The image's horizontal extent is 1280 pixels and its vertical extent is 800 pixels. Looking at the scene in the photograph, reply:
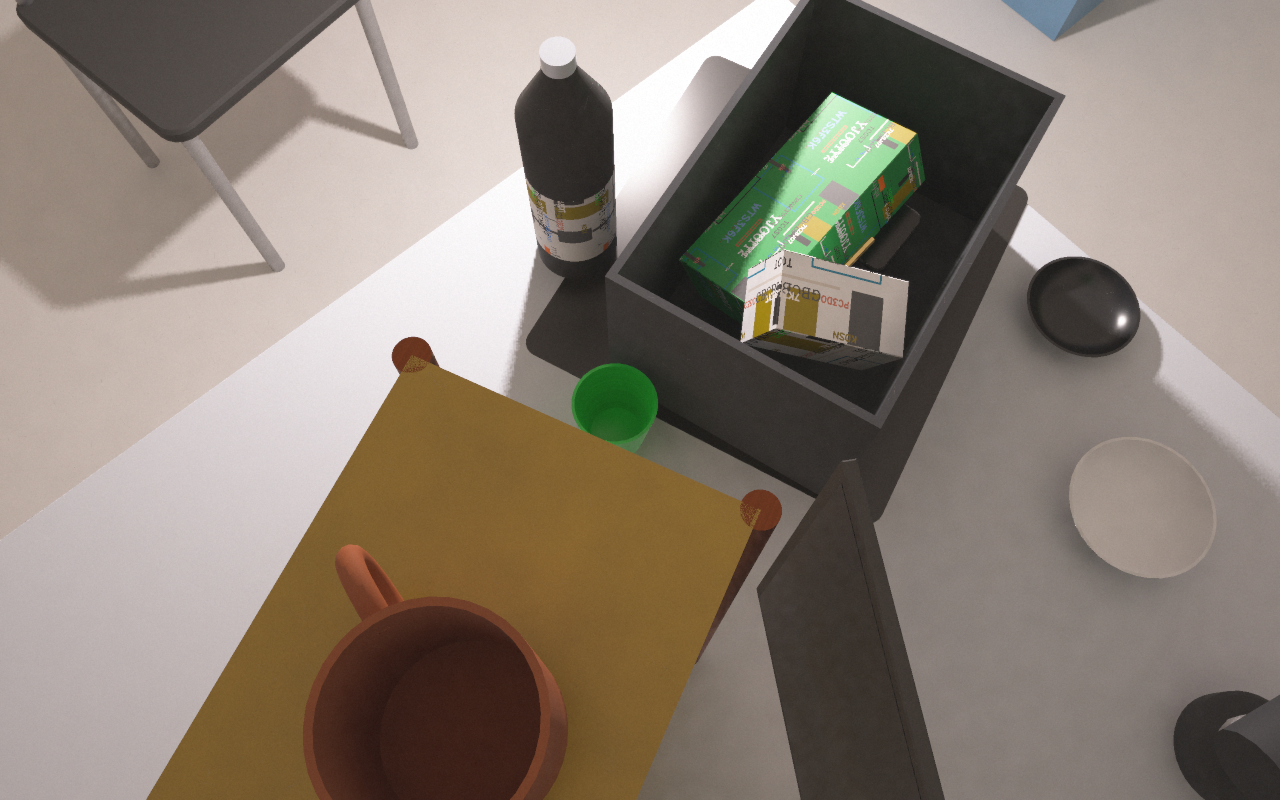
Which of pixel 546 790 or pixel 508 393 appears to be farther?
pixel 508 393

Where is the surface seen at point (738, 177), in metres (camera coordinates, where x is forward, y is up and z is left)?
(1.059, 0.240, -0.106)

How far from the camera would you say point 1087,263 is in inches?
41.90

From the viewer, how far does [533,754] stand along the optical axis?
0.381m

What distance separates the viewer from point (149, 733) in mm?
904

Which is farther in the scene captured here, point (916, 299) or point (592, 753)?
point (916, 299)

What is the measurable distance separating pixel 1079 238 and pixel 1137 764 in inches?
53.31

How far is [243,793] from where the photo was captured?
379 millimetres

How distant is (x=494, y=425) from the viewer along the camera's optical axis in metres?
0.434

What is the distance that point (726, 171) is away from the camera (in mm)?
994

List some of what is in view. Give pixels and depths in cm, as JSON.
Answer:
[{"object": "mug", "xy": [430, 701], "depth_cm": 38.8}, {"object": "box", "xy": [824, 311], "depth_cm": 81.9}]

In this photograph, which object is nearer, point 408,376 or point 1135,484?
point 408,376

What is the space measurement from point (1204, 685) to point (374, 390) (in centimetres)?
86.5

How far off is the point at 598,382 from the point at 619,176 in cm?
28.7

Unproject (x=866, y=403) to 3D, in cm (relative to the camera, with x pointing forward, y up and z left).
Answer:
(102.2, -0.4, -23.6)

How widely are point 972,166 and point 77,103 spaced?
192.5 centimetres

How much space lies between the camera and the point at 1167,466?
3.223ft

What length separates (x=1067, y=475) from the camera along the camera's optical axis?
100.0cm
